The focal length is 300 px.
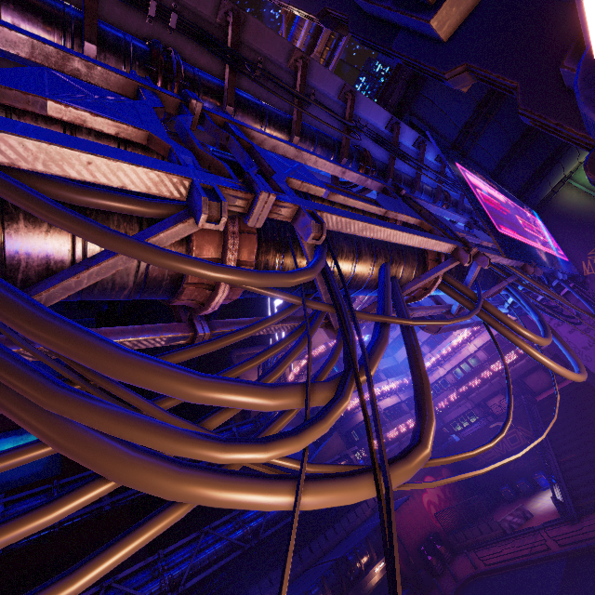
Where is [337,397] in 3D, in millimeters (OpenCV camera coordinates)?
(274, 693, 2062)

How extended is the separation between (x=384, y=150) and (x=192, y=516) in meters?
45.6

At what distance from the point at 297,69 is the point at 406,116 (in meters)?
3.91

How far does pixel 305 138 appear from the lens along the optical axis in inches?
253

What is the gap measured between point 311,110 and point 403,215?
364 centimetres

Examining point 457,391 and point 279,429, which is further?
point 457,391

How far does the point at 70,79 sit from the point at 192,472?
335cm

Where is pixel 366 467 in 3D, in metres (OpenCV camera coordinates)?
(0.55, 1.35, 2.36)

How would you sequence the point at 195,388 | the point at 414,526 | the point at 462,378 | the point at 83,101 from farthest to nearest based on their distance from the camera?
1. the point at 462,378
2. the point at 414,526
3. the point at 83,101
4. the point at 195,388

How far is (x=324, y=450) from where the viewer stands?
32.0m

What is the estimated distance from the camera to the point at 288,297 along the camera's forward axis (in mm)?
2916

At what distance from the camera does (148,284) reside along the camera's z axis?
2.95 m

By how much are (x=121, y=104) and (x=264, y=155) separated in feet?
5.25

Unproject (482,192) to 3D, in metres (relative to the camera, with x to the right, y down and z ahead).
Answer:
(5.98, -3.37, 9.59)

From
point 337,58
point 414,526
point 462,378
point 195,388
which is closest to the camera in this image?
point 195,388

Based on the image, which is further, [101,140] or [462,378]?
[462,378]

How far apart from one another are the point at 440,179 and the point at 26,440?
38.5 m

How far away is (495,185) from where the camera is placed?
12.2m

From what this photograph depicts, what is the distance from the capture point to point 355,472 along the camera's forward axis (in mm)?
2242

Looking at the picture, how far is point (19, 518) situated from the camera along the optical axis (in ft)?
4.94

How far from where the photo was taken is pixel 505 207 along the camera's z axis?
1106cm

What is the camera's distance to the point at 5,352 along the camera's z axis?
4.28ft

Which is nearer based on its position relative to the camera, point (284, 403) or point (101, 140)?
point (284, 403)
